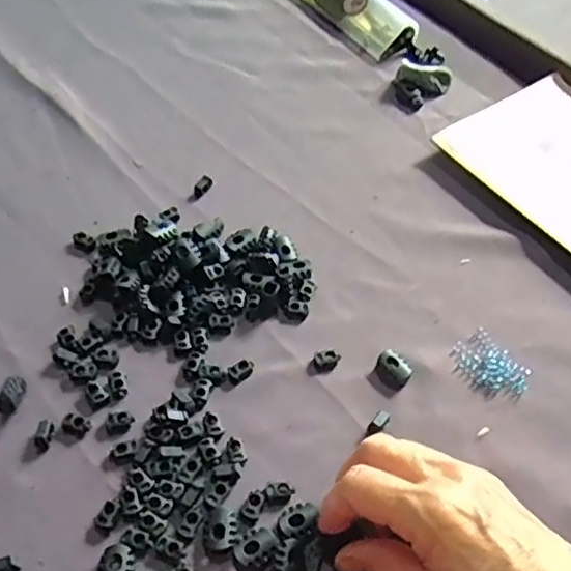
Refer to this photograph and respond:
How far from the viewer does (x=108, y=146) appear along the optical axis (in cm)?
50.8

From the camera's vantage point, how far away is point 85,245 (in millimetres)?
441

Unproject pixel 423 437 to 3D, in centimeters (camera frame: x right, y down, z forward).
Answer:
(7.8, 8.7, 37.0)

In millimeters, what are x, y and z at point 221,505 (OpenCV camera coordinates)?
(-33, 112, 331)

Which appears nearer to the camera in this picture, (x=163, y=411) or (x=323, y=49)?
(x=163, y=411)

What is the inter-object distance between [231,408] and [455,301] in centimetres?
16.3

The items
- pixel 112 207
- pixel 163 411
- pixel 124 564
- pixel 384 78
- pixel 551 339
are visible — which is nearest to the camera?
pixel 124 564

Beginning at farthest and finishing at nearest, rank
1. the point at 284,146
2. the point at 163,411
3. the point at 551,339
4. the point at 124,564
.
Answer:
the point at 284,146 > the point at 551,339 > the point at 163,411 > the point at 124,564

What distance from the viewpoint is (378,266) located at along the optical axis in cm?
44.4

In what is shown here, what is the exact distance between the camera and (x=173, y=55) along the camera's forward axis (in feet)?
1.890

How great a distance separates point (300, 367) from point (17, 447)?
163 mm

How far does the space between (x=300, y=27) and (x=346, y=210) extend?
0.234 metres

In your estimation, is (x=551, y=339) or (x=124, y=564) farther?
(x=551, y=339)

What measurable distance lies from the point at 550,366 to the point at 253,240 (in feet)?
0.667

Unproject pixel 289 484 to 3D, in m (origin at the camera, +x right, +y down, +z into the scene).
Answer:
(0.002, 0.105, 0.342)

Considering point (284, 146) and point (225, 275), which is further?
point (284, 146)

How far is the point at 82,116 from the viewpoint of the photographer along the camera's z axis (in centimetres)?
52.7

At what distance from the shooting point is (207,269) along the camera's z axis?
422 mm

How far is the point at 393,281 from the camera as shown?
0.438 meters

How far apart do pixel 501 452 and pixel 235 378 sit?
0.156m

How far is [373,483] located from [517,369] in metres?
0.148

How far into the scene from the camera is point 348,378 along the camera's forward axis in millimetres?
388

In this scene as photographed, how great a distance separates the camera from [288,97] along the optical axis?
556mm
